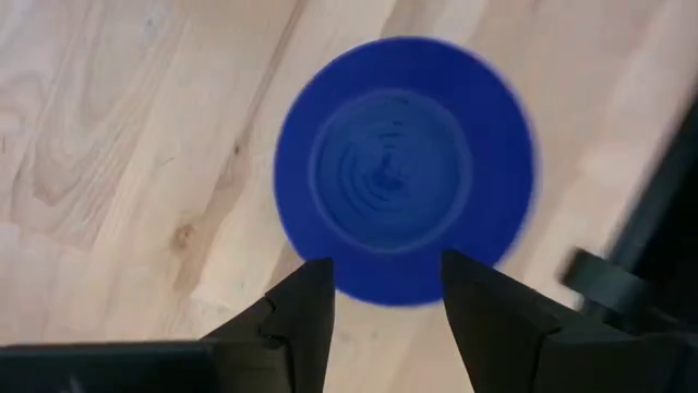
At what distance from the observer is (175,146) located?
0.180m

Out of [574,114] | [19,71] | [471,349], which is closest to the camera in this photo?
[471,349]

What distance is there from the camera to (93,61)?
17.2 centimetres

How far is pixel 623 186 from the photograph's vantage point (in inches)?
8.56

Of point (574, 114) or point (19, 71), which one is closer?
point (19, 71)

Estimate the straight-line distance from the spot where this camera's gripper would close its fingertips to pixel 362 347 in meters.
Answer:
0.116

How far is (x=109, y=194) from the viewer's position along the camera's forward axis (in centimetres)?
17.7

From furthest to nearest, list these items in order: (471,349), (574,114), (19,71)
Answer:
(574,114), (19,71), (471,349)

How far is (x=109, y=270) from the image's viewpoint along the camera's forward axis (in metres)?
0.180

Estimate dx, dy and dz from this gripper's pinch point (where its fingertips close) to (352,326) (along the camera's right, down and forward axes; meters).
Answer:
(-0.010, 0.054, 0.093)

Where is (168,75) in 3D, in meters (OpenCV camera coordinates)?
(-0.093, -0.063, 0.177)

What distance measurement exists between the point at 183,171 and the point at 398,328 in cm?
14.7

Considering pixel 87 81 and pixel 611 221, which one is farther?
pixel 611 221

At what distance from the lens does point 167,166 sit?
0.592 ft

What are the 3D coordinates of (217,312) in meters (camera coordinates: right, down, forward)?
(-0.073, 0.061, 0.191)

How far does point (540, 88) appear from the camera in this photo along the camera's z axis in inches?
8.06

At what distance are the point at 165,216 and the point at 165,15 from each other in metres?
0.101

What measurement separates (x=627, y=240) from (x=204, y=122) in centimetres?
25.4

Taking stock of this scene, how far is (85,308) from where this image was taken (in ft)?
0.594

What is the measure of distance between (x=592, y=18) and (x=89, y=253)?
1.007 ft

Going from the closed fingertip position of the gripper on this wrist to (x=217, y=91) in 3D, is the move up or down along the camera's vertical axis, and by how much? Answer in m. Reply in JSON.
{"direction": "up", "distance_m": 0.075}

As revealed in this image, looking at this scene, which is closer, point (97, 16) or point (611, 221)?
point (97, 16)

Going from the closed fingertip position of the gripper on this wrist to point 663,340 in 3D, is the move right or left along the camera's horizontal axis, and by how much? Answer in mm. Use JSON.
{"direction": "right", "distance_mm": 23}

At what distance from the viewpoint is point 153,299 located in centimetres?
18.5

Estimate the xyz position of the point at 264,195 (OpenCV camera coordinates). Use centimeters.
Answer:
(-4.7, -0.2, 18.9)

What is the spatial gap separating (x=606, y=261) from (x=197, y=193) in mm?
240
